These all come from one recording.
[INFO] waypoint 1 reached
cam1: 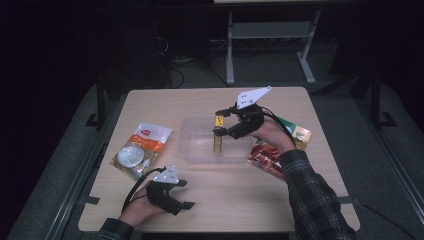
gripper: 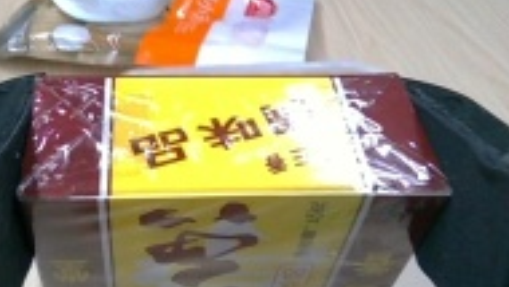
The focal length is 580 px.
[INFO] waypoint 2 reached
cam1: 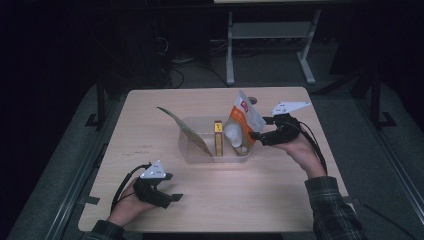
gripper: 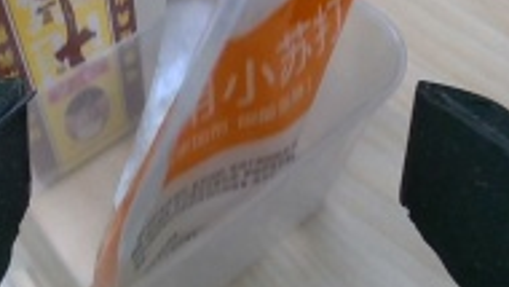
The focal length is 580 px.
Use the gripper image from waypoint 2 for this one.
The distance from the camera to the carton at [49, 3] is 18 cm.
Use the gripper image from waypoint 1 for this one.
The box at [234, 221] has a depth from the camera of 8 cm.
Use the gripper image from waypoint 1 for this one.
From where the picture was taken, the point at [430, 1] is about 49 cm away.
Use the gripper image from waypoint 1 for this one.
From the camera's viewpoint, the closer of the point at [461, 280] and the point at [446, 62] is the point at [461, 280].
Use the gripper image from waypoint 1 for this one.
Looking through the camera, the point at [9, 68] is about 36 cm away.
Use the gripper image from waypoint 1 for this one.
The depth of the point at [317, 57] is 42 cm.
